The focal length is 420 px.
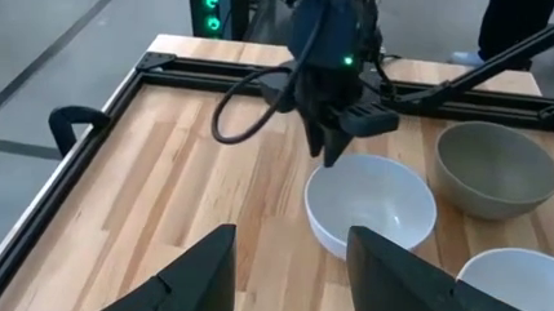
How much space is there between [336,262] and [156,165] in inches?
11.79

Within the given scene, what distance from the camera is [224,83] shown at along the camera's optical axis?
0.765 m

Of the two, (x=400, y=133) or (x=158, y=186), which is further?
(x=400, y=133)

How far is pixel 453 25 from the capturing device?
2.901m

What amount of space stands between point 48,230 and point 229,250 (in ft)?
1.742

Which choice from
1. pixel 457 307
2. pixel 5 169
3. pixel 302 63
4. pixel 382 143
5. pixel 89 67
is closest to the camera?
pixel 457 307

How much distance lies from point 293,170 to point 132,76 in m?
0.364

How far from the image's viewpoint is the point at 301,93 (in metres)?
0.450

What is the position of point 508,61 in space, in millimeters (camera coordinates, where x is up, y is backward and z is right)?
(141, -643, 346)

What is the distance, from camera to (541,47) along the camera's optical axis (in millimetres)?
621

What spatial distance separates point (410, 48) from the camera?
2.665 metres

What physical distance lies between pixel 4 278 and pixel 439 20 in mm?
3073

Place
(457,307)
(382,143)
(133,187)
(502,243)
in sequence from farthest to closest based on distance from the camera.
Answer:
1. (382,143)
2. (133,187)
3. (502,243)
4. (457,307)

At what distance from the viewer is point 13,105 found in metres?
2.183

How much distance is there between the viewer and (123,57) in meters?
2.560

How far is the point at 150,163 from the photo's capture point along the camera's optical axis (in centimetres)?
62.6

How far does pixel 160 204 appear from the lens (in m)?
0.566

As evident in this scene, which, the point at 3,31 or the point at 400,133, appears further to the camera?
the point at 3,31

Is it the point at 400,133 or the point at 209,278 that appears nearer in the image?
the point at 209,278

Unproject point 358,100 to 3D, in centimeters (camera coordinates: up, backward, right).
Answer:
(5.8, -44.6, 8.5)

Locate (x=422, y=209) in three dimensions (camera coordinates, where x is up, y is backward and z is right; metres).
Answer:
(-0.064, -0.492, 0.170)

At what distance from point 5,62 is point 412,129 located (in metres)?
2.628

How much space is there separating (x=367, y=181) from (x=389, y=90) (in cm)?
26.6
